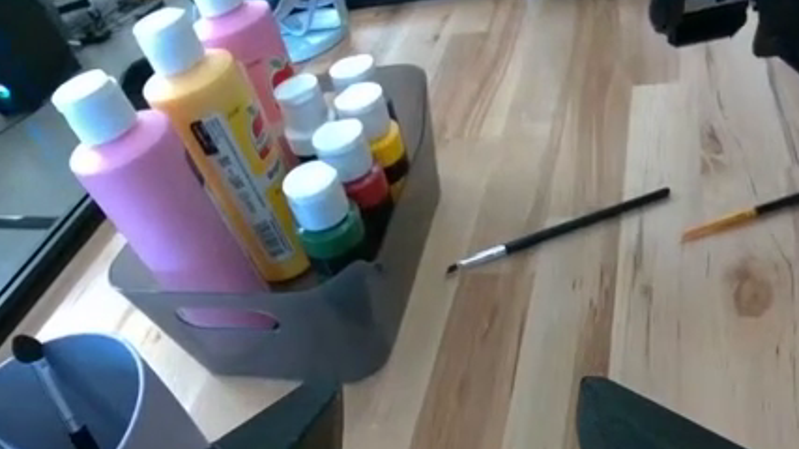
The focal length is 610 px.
which direction does the pink bottle at pixel (x=128, y=161) need to be dragged to reach the dark grey tray at pixel (x=332, y=339), right or left?
=> right
If the robot picked up the dark grey tray at pixel (x=332, y=339) and carried it over to the pink bottle at pixel (x=128, y=161), would it move up or down in the image?
=> up
